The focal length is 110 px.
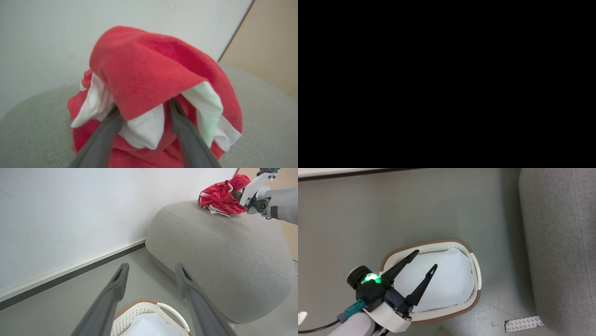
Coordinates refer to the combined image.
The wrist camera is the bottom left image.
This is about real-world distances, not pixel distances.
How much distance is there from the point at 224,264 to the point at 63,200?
1.772ft

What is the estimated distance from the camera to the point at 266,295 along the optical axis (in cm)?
31.6

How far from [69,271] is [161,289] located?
42.9 centimetres

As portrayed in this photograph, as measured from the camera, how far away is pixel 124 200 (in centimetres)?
48.2

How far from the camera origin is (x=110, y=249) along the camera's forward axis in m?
0.595

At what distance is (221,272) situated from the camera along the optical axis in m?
0.375

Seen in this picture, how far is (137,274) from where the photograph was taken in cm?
61.4

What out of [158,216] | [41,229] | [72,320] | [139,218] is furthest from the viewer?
[139,218]

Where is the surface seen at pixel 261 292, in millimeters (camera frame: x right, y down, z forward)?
(332, 102, 321)

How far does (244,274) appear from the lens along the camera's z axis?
13.31 inches

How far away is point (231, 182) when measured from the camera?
38.4cm

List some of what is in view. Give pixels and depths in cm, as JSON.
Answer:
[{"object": "large grey upholstered seat", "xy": [221, 249], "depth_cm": 36.9}]

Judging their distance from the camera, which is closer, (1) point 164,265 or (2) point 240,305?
(2) point 240,305

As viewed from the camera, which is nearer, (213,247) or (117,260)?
(213,247)

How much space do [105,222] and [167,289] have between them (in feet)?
1.395

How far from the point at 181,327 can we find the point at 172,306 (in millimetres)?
191

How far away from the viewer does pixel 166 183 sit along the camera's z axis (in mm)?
598

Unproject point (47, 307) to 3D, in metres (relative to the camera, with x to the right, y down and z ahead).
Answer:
(-0.383, 0.188, 0.407)
